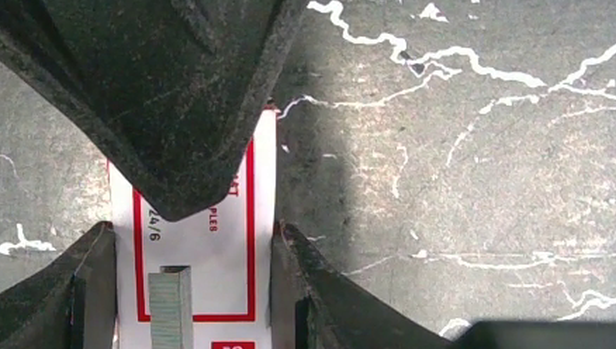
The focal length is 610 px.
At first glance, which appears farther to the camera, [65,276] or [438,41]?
[438,41]

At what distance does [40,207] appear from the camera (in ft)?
0.52

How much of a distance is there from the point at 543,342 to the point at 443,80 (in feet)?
0.42

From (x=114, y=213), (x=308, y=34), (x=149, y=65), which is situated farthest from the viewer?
(x=308, y=34)

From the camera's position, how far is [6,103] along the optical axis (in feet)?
0.51

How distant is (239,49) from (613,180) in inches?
4.63

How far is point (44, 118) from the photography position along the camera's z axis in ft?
0.51

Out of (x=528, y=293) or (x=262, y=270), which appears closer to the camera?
(x=262, y=270)

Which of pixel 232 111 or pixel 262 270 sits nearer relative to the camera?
pixel 232 111

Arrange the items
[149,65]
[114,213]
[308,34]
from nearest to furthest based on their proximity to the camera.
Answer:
[149,65], [114,213], [308,34]

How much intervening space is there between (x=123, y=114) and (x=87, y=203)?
0.08 metres

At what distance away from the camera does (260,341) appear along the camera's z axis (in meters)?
0.14

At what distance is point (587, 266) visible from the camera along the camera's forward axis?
0.541 ft

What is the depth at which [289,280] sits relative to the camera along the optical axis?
0.11m

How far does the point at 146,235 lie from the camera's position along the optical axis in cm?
13.3

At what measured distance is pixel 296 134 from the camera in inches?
6.26

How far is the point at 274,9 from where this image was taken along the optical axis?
0.08 metres

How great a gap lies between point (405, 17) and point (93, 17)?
9.8 cm

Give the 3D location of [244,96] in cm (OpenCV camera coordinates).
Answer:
(-1.0, -1.2, 8.9)

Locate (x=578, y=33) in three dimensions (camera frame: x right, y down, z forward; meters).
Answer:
(0.066, -0.035, 0.159)

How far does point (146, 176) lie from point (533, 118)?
105 millimetres

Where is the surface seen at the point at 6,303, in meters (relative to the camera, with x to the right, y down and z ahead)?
(-0.046, 0.020, 0.088)

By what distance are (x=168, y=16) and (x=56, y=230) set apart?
102 millimetres
